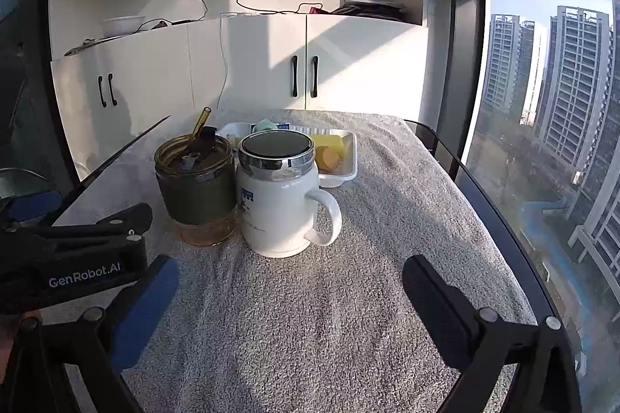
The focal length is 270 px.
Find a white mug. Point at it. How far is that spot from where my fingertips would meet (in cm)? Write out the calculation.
Where the fingertips would meet: pixel (291, 254), depth: about 12.9 cm
White mug: pixel (280, 194), depth: about 25.3 cm
Forward = object depth - fingertip depth = 25.3 - 12.9 = 12.4 cm
Right of the fingertips: about -1.0 cm
Down from the fingertips: about -2.2 cm
Total distance = sqrt(forward^2 + right^2 + down^2) = sqrt(12.4^2 + (-1.0)^2 + (-2.2)^2) = 12.6 cm
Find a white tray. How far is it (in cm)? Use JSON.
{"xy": [235, 130], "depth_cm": 57.4}
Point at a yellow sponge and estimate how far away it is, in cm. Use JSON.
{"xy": [334, 138], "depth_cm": 50.7}
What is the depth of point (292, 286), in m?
0.260
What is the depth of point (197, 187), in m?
0.257
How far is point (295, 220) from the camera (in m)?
0.269
